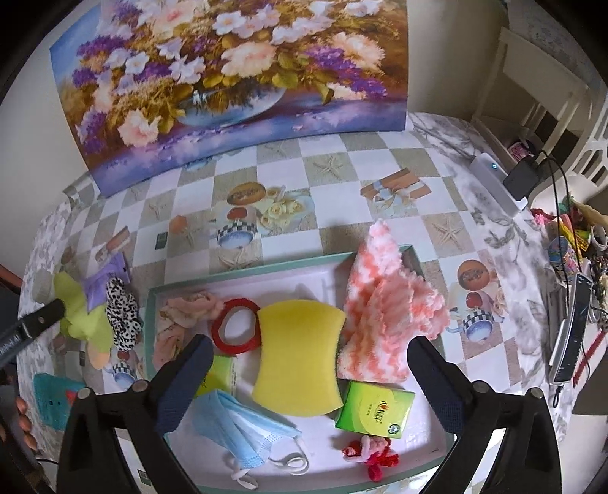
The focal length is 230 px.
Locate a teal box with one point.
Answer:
[55, 398]

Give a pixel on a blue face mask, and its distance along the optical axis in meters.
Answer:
(243,429), 0.165 meters

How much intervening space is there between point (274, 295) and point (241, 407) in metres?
0.12

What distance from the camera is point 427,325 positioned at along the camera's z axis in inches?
6.42

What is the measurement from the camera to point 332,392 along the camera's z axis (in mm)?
171

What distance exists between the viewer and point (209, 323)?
0.721 ft

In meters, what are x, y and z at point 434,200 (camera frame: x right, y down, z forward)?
(0.171, -0.092, 0.275)

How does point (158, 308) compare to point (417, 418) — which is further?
point (158, 308)

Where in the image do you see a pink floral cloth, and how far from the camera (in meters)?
(182, 315), 0.191 meters

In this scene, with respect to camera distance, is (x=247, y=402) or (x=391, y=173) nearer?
(x=247, y=402)

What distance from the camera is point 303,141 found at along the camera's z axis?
0.32 m

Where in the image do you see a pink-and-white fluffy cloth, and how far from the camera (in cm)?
(387, 323), 17.2 cm

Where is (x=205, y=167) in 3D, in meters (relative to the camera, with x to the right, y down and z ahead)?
(-0.162, -0.158, 0.319)

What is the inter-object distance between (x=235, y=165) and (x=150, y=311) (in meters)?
0.23

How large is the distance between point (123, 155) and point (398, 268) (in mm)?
461

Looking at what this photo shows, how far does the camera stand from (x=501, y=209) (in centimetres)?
26.8

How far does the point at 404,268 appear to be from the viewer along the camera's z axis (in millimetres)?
225

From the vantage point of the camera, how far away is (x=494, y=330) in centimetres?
20.7

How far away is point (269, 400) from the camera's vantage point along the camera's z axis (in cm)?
17.2

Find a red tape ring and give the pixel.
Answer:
[235, 330]

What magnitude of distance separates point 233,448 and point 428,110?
63.3 centimetres

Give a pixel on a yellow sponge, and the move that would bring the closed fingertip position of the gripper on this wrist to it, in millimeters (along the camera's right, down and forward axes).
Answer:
[298, 357], offset (-9, 38, 54)

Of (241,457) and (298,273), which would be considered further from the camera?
(298,273)
